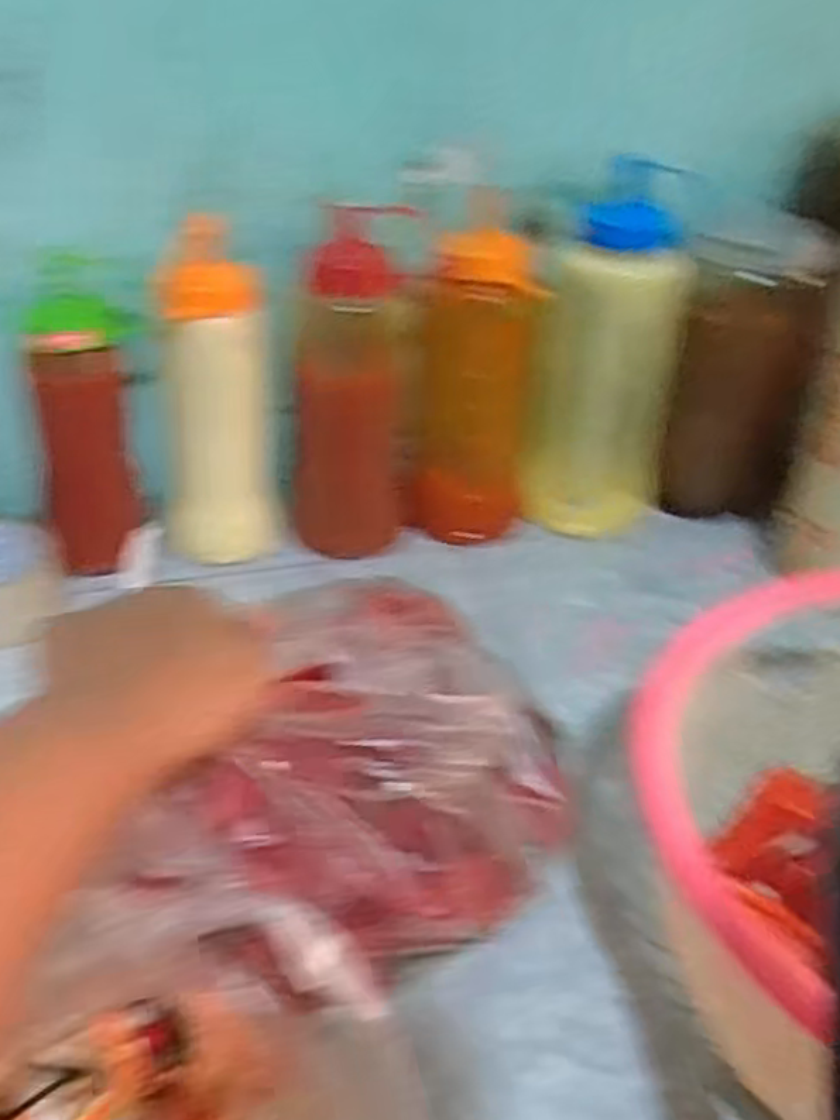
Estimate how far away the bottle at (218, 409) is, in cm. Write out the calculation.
Endpoints: (207, 213), (227, 564)
Actual size ≈ 22.7 cm
Apparent size = √((227 − 207)² + (564 − 213)²) = 352 px
Focal length ≈ 990 px
Depth = focal length × actual size / apparent size = 990 × 22.7 / 352 = 63.8 cm
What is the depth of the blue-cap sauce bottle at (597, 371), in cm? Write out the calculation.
Endpoints: (637, 156), (574, 535)
Actual size ≈ 26.5 cm
Apparent size = √((637 − 574)² + (535 − 156)²) = 384 px
Depth = focal length × actual size / apparent size = 990 × 26.5 / 384 = 68.3 cm
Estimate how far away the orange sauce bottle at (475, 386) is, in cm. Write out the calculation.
Endpoints: (489, 227), (457, 545)
Actual size ≈ 21.9 cm
Apparent size = √((489 − 457)² + (545 − 227)²) = 320 px
Depth = focal length × actual size / apparent size = 990 × 21.9 / 320 = 67.8 cm
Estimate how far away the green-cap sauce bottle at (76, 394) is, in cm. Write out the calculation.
Endpoints: (72, 253), (88, 576)
Actual size ≈ 20.6 cm
Apparent size = √((88 − 72)² + (576 − 253)²) = 323 px
Depth = focal length × actual size / apparent size = 990 × 20.6 / 323 = 63.1 cm
